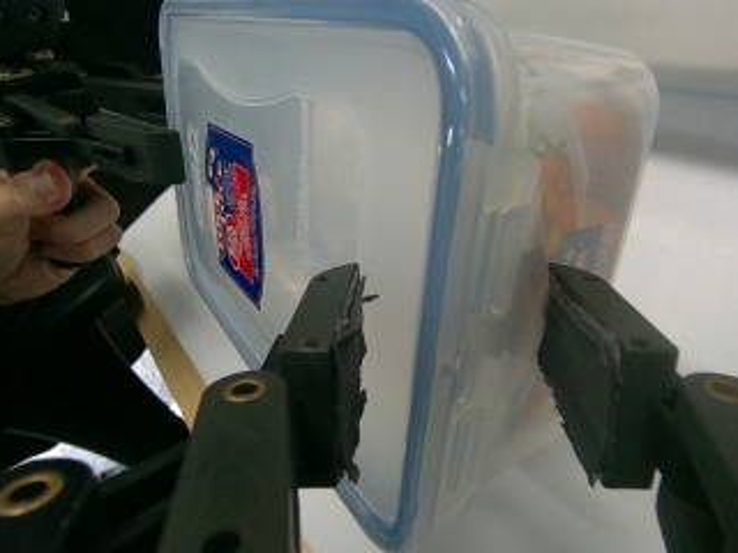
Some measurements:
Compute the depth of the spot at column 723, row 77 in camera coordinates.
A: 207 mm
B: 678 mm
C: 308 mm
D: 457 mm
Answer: A
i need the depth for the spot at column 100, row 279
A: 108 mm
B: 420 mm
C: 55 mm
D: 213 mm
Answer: B
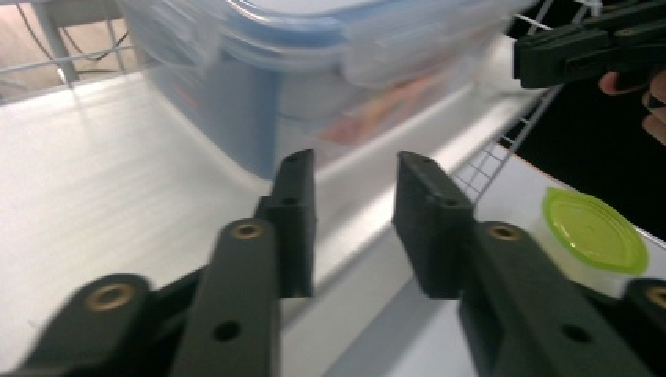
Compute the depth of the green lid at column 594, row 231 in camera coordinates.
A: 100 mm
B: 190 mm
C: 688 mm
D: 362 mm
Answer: D
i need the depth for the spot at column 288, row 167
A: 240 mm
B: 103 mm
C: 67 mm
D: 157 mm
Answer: B
